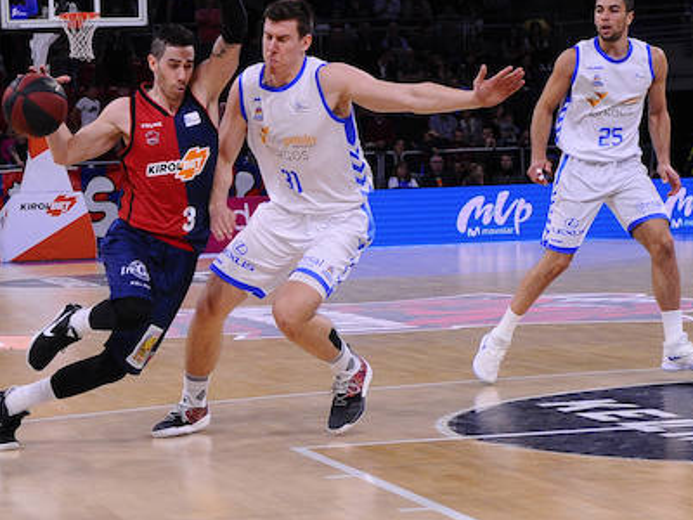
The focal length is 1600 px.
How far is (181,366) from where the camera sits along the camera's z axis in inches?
390

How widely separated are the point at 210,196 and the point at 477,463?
1.81 meters

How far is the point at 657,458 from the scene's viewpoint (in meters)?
6.29

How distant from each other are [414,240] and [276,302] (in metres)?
16.8

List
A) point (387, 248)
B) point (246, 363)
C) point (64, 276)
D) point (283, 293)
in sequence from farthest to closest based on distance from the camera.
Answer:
point (387, 248), point (64, 276), point (246, 363), point (283, 293)

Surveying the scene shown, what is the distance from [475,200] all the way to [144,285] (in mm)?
17608

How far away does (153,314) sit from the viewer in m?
6.93

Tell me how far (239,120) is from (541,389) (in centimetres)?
229

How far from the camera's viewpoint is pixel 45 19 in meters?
21.5

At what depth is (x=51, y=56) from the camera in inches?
919

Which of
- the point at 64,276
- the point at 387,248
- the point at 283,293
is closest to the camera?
the point at 283,293

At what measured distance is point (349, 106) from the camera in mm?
7179

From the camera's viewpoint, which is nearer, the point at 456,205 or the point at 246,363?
the point at 246,363

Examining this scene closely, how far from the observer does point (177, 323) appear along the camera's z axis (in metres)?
12.5

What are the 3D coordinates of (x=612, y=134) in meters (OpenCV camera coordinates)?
(1.51, -0.71, 9.08)

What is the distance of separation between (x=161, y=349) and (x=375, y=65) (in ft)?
56.0

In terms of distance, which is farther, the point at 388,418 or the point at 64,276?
the point at 64,276

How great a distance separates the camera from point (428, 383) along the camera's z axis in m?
8.78

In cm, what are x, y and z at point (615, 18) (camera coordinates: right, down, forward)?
(150, -135, 892)

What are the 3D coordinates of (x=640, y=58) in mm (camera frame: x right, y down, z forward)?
(1663, -1144, 9088)

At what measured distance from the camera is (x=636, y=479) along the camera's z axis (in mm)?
5883

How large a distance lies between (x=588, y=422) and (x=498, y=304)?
6.48 m

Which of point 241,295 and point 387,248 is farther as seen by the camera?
point 387,248
